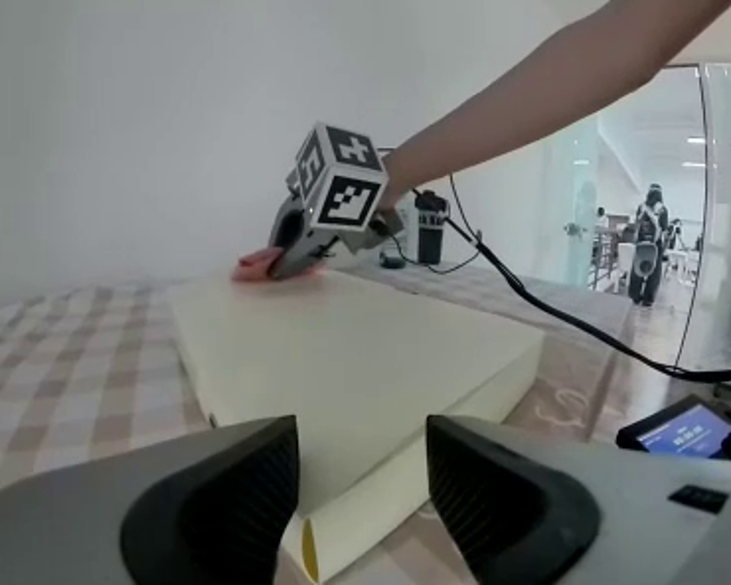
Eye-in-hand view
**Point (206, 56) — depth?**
It's roughly 19.0 inches from the lens.

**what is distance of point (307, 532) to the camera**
The camera is 4.0 inches from point (307, 532).

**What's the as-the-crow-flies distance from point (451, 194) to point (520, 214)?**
About 22.4 inches.

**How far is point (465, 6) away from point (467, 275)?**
It's about 44.7 inches.

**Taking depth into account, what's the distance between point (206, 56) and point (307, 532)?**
Roughly 30.7 inches.

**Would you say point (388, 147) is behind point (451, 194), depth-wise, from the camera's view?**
Nope

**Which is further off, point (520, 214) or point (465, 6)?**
Point (520, 214) is further.

